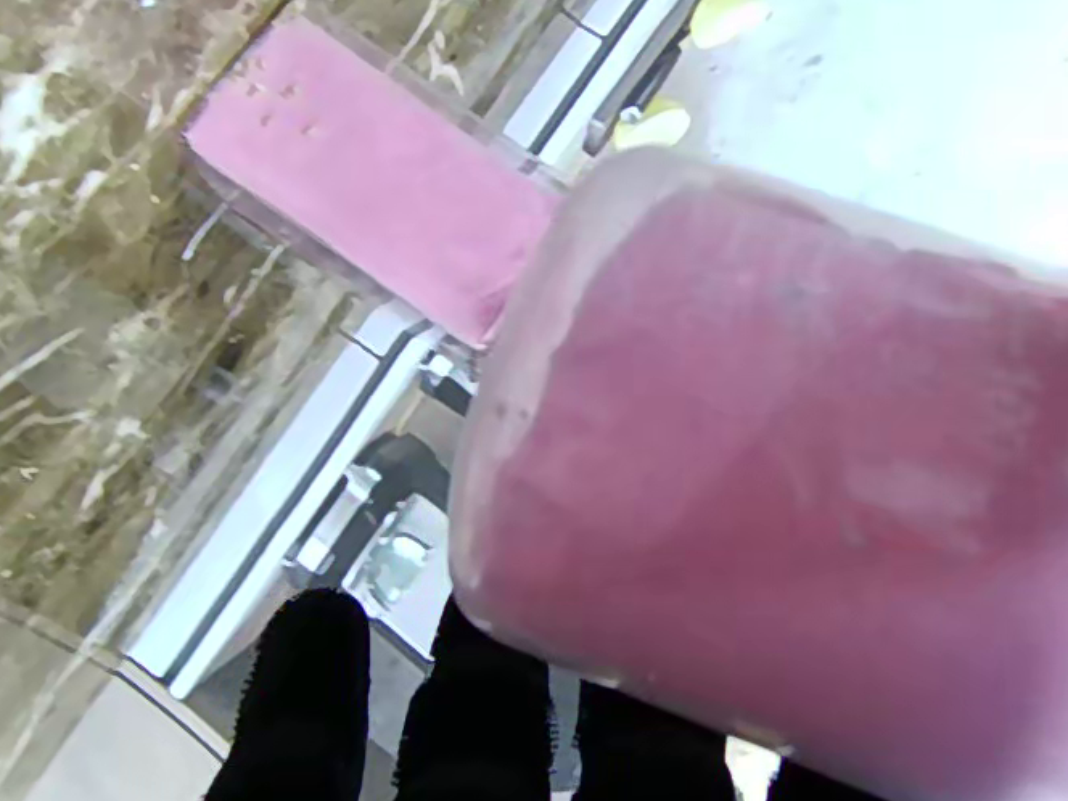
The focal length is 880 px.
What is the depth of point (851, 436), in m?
0.079
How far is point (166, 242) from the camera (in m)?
0.268
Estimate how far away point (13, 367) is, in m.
0.239
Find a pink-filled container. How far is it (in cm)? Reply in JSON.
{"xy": [370, 171], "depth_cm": 24.5}
